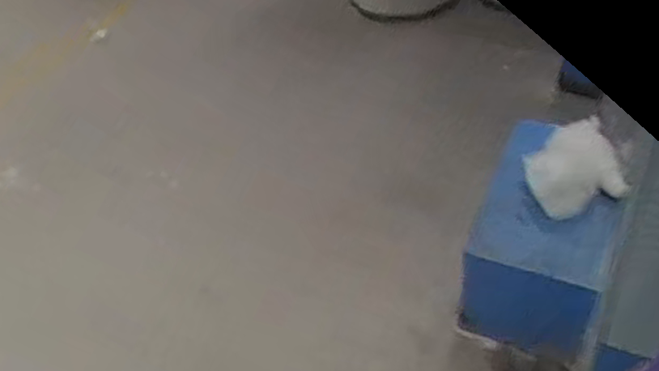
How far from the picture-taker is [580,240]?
146.2cm

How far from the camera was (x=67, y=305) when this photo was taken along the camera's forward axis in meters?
1.573

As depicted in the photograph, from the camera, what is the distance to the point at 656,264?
1.171 meters

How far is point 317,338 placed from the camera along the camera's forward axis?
1833 mm

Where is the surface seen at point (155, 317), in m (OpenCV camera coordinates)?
(-0.513, 0.387, 1.883)

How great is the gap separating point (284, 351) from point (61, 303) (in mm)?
621

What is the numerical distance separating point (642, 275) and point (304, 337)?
0.978 meters

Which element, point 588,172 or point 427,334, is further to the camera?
point 427,334

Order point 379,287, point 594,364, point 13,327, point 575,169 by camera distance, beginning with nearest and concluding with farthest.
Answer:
1. point 594,364
2. point 575,169
3. point 13,327
4. point 379,287

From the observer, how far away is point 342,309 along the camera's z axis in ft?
5.872

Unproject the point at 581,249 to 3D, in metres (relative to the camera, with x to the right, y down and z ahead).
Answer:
(0.572, 0.146, 1.452)

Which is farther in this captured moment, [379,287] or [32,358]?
[379,287]

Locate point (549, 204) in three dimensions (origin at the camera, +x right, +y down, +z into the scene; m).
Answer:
(0.489, 0.042, 1.423)

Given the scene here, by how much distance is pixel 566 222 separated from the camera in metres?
1.491

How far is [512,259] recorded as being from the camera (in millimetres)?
1491

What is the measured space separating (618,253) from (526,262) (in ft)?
1.097

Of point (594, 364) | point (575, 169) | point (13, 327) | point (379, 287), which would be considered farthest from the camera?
point (379, 287)

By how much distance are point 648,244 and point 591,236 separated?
32.7 centimetres

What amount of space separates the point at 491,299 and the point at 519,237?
16.9 centimetres

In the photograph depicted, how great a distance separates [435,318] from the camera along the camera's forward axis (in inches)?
70.34

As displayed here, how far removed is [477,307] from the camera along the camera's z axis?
1614 millimetres

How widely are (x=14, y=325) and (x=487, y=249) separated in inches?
45.54

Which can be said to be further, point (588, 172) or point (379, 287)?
point (379, 287)
